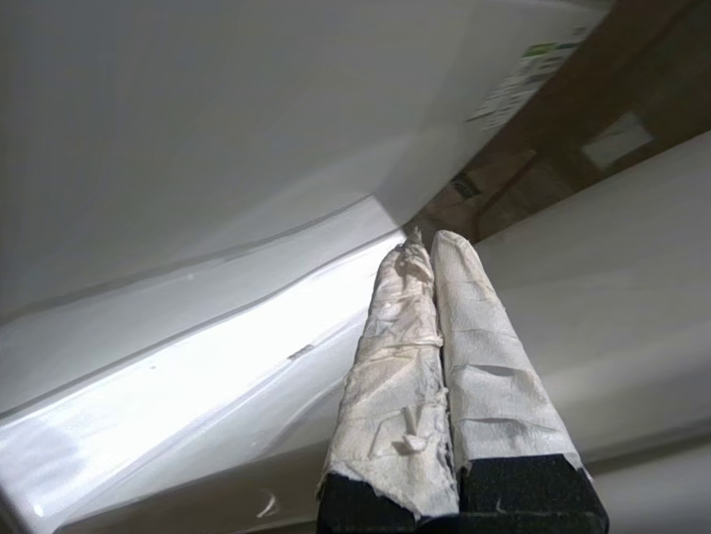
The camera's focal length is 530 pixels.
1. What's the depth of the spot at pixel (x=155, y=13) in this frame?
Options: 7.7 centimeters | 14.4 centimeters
14.4 centimeters
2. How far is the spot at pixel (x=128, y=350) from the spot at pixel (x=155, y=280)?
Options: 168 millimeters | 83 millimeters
83 millimeters
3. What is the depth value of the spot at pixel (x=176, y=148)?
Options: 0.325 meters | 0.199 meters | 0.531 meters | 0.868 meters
0.199 meters
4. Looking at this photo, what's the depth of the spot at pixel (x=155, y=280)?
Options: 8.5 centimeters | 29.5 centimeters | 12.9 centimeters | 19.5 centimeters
29.5 centimeters
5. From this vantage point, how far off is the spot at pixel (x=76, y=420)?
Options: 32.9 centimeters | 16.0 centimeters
32.9 centimeters
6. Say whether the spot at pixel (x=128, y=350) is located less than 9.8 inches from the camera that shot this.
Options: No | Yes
No
